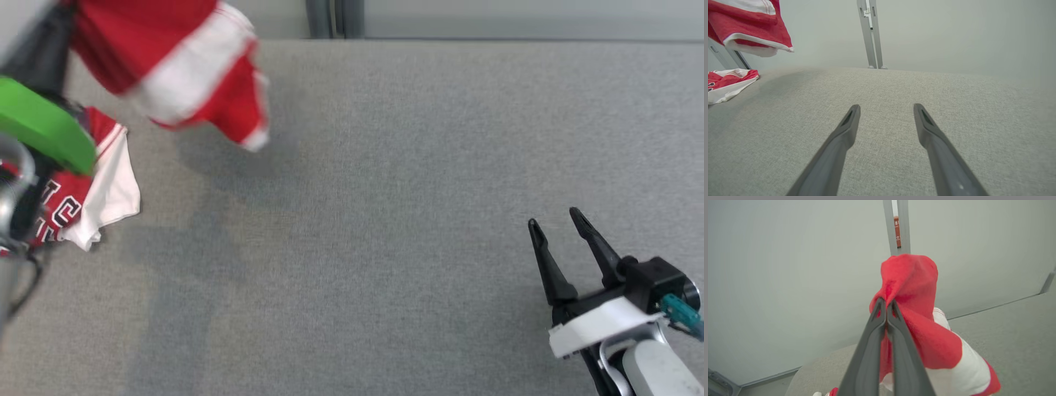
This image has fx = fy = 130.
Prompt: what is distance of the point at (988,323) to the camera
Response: 0.410 metres

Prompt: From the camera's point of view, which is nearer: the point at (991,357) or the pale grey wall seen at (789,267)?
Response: the point at (991,357)

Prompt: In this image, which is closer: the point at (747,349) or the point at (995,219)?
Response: the point at (995,219)

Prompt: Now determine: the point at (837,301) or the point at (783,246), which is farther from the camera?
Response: the point at (837,301)

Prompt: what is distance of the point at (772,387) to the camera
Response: 0.642 metres

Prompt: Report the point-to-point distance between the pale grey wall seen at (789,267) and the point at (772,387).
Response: 0.631 metres

